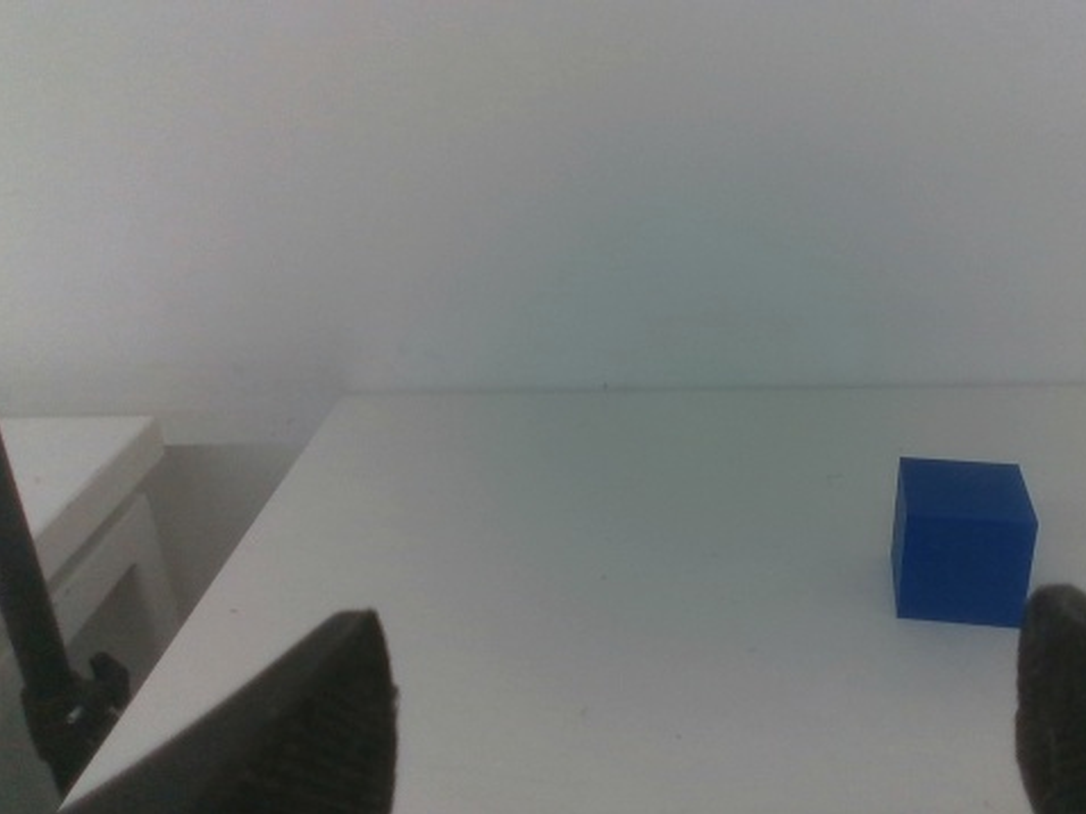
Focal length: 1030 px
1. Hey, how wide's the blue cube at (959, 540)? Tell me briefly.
In reality, the blue cube at (959, 540) is 54 millimeters wide.
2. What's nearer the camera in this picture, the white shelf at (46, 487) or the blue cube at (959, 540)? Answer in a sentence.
For the white shelf at (46, 487) versus the blue cube at (959, 540), closer to the camera is the blue cube.
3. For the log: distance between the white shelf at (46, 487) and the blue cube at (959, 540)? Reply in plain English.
Straight-line distance, the white shelf at (46, 487) to the blue cube at (959, 540): 461 millimeters.
